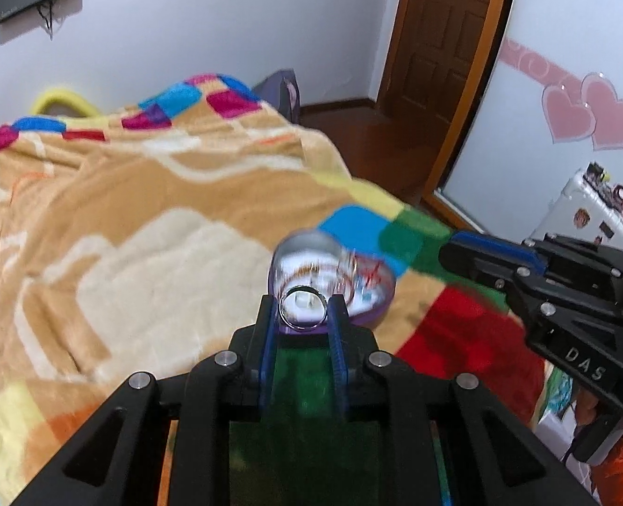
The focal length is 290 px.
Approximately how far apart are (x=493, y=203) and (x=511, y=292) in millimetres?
1157

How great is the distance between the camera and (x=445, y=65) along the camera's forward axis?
135.8 cm

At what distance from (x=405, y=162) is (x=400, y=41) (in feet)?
3.013

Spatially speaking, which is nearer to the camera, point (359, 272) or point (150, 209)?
point (359, 272)

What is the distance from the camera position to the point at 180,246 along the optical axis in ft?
0.849

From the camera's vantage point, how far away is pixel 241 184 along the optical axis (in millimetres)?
325

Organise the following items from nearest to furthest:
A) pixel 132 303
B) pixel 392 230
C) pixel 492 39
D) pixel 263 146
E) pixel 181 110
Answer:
pixel 132 303 < pixel 392 230 < pixel 263 146 < pixel 181 110 < pixel 492 39

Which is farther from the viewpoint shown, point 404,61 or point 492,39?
point 404,61

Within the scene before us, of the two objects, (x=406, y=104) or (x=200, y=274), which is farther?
(x=406, y=104)

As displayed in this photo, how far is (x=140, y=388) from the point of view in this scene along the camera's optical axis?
0.206 ft

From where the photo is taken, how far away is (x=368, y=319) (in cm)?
20.2

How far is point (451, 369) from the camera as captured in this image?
0.639ft

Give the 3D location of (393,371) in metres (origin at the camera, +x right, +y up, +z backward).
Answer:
(0.023, -0.034, -0.074)

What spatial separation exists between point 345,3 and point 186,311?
1.875m

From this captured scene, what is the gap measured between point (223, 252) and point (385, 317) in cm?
15.6

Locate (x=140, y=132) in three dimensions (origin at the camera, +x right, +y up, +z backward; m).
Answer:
(-0.378, 0.259, -0.511)

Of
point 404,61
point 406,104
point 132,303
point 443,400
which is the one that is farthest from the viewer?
point 406,104

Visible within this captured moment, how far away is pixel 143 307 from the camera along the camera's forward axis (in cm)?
21.1

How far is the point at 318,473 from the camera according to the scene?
14.2 cm

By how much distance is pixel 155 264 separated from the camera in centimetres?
24.1

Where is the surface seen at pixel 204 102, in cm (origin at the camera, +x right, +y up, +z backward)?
(-25.1, 35.0, -57.4)

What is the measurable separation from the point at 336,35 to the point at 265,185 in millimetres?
1666

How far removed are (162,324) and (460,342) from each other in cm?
24.4
